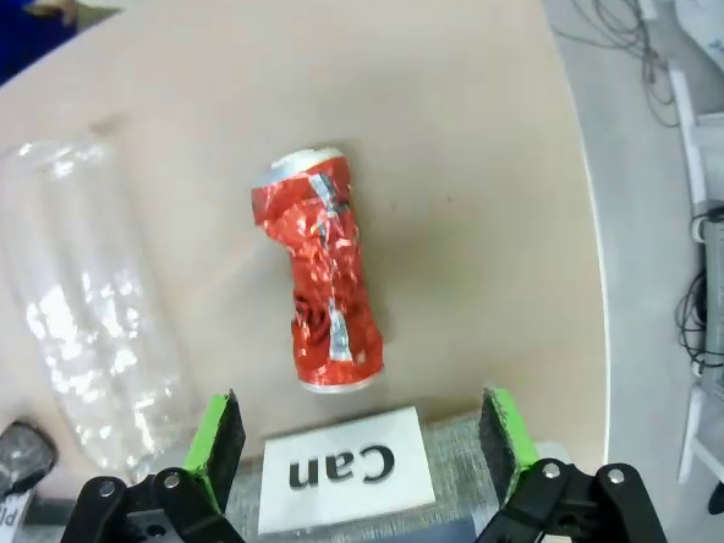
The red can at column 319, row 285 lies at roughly 23.1 centimetres from the camera.
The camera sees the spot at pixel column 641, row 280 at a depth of 116.7 centimetres.
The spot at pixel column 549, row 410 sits 29.7 centimetres from the camera.
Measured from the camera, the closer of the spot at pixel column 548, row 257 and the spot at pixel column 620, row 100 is the spot at pixel column 548, row 257.
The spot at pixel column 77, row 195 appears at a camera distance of 25.6 centimetres.
